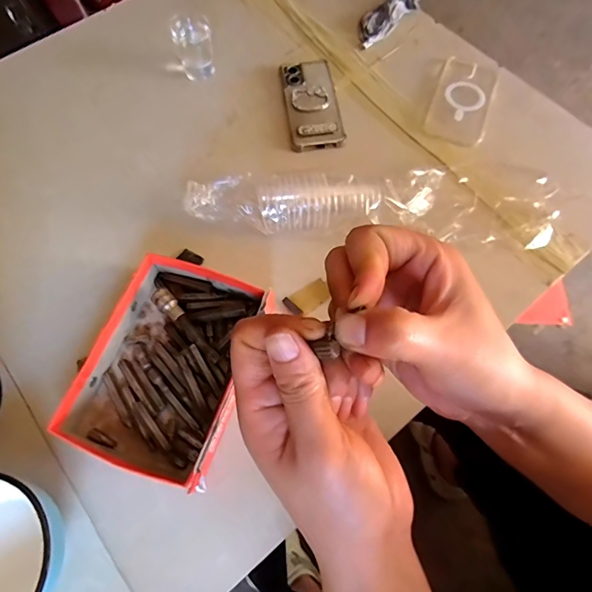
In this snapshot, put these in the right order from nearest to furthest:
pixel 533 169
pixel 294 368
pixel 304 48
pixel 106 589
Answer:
1. pixel 294 368
2. pixel 106 589
3. pixel 533 169
4. pixel 304 48

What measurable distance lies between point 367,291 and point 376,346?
2.7 centimetres

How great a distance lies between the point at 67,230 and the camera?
0.538 m

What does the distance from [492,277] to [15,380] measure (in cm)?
56.2

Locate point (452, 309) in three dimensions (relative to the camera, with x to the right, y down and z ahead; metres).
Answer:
(0.074, 0.006, 0.197)

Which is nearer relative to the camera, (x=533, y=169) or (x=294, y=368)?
(x=294, y=368)

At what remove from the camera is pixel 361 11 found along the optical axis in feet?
2.247

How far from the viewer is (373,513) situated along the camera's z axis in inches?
7.20

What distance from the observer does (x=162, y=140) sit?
1.971ft

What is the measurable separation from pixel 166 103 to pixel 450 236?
17.97 inches

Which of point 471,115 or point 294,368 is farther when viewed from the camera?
point 471,115

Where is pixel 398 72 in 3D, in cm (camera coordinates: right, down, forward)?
(15.7, -34.0, 63.7)

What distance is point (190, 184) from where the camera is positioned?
0.470 meters

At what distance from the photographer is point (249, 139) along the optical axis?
1.934ft

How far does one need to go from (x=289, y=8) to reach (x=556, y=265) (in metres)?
0.586

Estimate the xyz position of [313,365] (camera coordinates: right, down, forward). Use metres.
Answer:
(0.008, 0.031, 0.184)

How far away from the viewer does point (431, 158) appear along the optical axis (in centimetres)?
57.4

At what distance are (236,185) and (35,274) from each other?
0.272 meters

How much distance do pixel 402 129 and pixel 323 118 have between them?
0.373ft

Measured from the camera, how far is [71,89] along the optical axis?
2.081 ft

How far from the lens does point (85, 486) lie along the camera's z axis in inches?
16.63

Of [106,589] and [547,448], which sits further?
[106,589]

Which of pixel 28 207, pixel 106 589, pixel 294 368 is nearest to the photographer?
pixel 294 368
